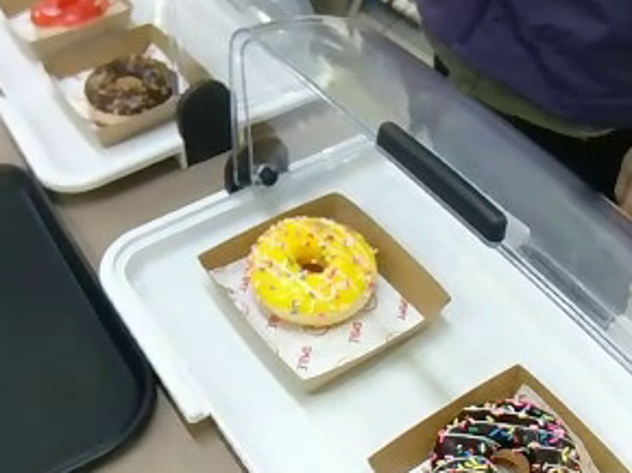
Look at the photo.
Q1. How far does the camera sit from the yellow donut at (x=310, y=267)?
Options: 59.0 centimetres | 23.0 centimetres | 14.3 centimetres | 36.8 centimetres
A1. 59.0 centimetres

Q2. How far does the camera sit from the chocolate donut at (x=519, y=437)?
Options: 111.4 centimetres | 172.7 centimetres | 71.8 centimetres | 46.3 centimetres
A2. 46.3 centimetres

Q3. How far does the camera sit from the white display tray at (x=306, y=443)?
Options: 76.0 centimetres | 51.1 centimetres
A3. 51.1 centimetres

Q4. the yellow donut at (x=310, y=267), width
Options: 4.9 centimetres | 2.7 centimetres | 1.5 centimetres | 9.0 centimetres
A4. 9.0 centimetres

